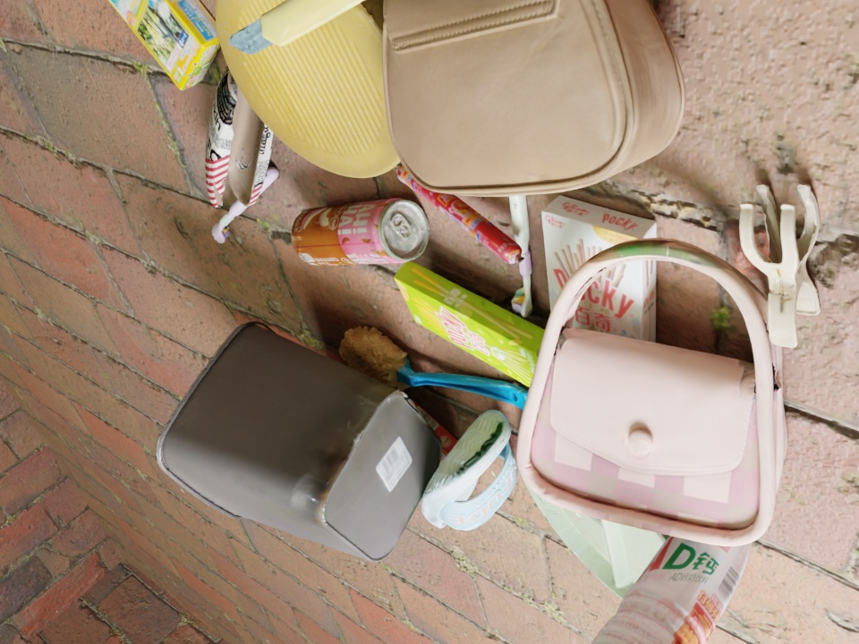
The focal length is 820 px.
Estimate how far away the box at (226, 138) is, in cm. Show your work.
Edge pixels: (228, 69), (211, 202)
Real size across the line of sight: about 13.3 cm
Apparent size = sqrt((228 - 211)^2 + (202 - 69)^2) = 134 px
Depth = focal length * real size / apparent size = 820 * 13.3 / 134 = 81.4 cm
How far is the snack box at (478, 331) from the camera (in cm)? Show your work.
Edge pixels: (394, 280), (537, 359)
Real size across the line of sight: about 14.8 cm
Apparent size = sqrt((537 - 394)^2 + (359 - 280)^2) = 163 px
Depth = focal length * real size / apparent size = 820 * 14.8 / 163 = 74.5 cm
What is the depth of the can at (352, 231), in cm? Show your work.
Edge pixels: (290, 232), (429, 231)
Real size across the line of sight: about 13.0 cm
Apparent size = sqrt((429 - 290)^2 + (232 - 231)^2) = 139 px
Depth = focal length * real size / apparent size = 820 * 13.0 / 139 = 76.7 cm
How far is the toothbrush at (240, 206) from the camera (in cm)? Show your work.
Edge pixels: (275, 166), (214, 240)
Real size across the line of sight: about 10.6 cm
Apparent size = sqrt((275 - 214)^2 + (240 - 166)^2) = 96 px
Depth = focal length * real size / apparent size = 820 * 10.6 / 96 = 90.5 cm
